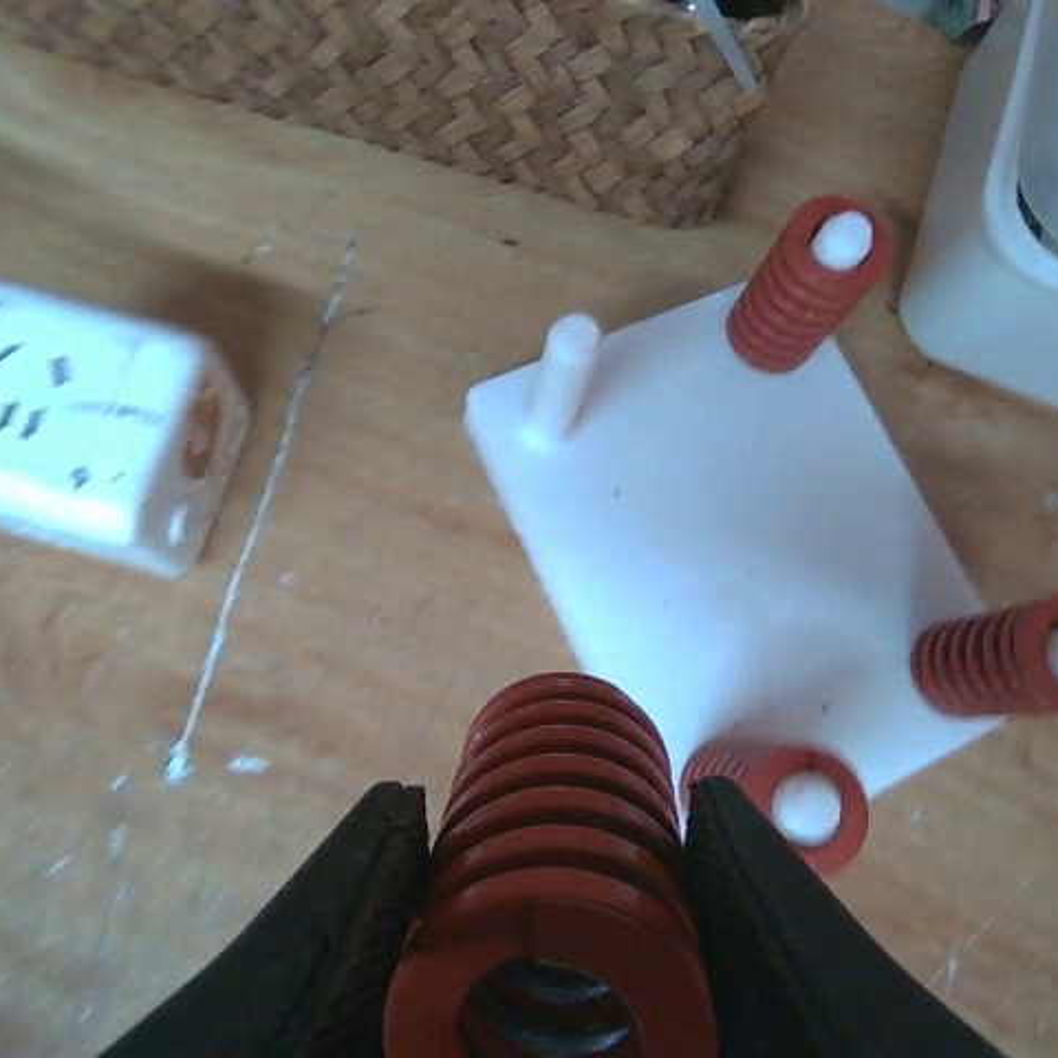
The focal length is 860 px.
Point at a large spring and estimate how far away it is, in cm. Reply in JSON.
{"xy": [1050, 655], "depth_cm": 20.6}
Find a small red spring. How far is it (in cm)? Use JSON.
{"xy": [794, 298], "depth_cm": 23.8}
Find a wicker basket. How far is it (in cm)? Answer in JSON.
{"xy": [605, 104], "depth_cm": 24.0}
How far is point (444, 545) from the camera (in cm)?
26.3
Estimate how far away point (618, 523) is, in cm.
25.6
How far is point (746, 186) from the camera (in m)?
0.31
